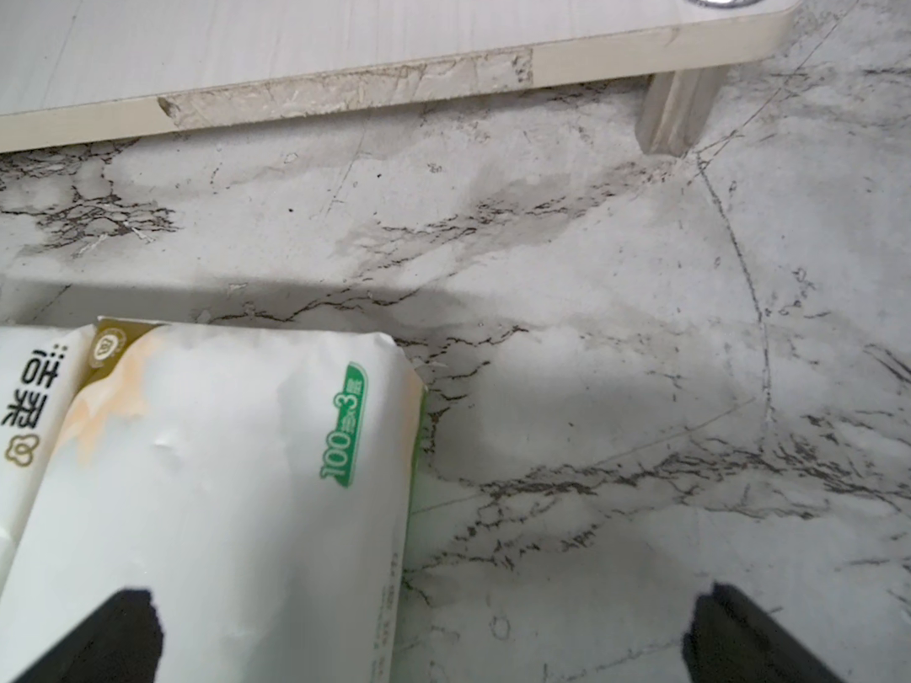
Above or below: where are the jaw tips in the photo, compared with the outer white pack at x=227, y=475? Below
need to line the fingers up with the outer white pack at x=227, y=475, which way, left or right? Left
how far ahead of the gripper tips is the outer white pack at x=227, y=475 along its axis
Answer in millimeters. Approx. 39 millimetres
